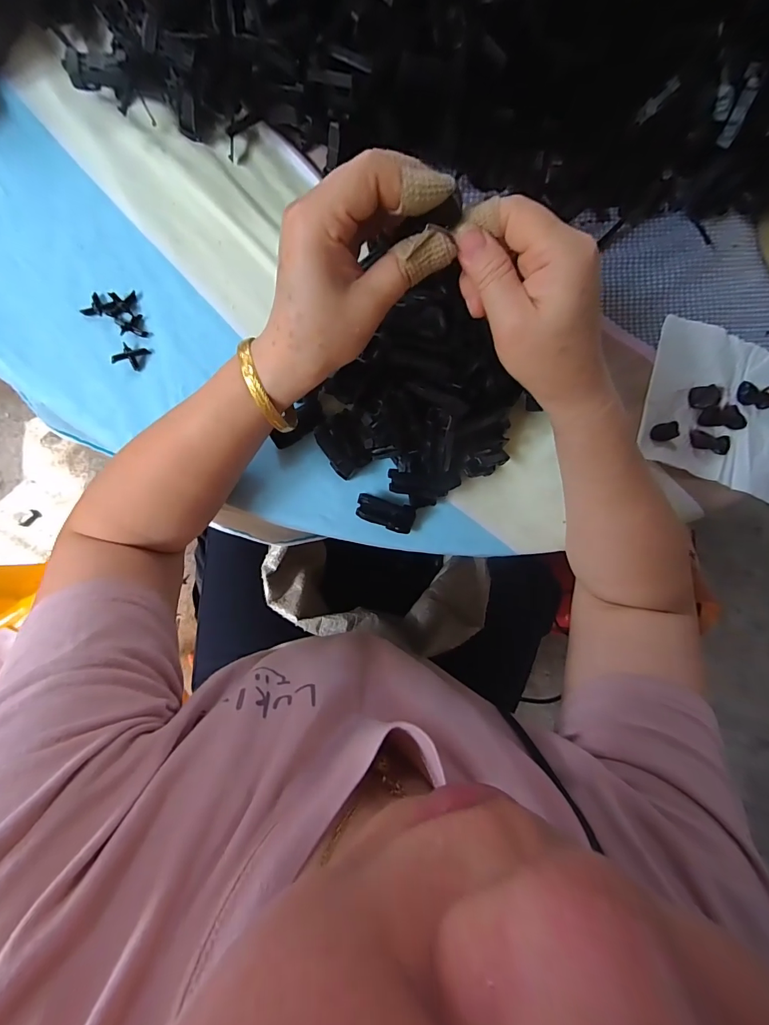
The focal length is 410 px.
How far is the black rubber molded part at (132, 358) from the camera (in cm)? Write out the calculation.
Edges: (112, 355), (145, 366)
Physical span ≈ 2.7 cm
Apparent span = √((145 − 112)² + (366 − 355)²) = 35 px
Depth = focal length × physical span / apparent span = 410 × 2.7 / 35 = 31.6 cm
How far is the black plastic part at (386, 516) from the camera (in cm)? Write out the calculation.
Edges: (357, 506), (414, 521)
Physical span ≈ 4.7 cm
Apparent span = √((414 − 357)² + (521 − 506)²) = 59 px
Depth = focal length × physical span / apparent span = 410 × 4.7 / 59 = 32.7 cm
